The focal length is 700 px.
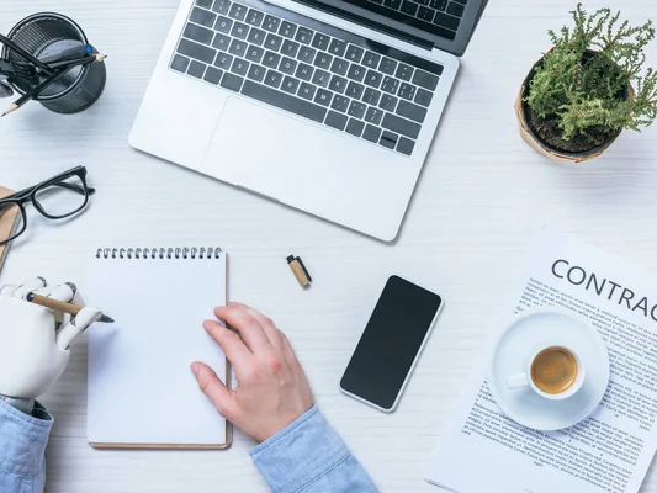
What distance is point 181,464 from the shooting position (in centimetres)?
85

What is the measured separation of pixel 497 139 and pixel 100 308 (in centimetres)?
54

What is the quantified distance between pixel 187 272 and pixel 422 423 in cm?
34

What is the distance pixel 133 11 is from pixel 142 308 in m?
0.38

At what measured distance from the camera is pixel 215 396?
831 millimetres

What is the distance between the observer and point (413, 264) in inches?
34.4

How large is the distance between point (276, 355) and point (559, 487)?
0.38 metres

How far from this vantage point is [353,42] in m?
0.86

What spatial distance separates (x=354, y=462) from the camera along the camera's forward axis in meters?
0.83

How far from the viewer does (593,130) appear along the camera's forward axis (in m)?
0.80

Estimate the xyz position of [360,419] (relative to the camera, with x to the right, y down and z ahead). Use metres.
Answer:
(0.04, 0.21, 0.86)

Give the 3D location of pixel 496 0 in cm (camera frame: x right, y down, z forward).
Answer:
(21, -31, 89)

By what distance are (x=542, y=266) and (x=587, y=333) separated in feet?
0.31

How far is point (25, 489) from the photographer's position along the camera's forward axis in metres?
0.81

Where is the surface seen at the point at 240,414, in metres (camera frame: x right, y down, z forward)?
(-0.10, 0.20, 0.83)

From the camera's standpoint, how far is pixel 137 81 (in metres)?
0.90

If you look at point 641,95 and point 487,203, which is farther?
point 487,203

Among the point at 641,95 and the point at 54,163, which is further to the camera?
the point at 54,163

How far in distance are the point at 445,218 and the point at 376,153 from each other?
120 millimetres

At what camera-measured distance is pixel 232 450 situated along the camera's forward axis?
855 millimetres
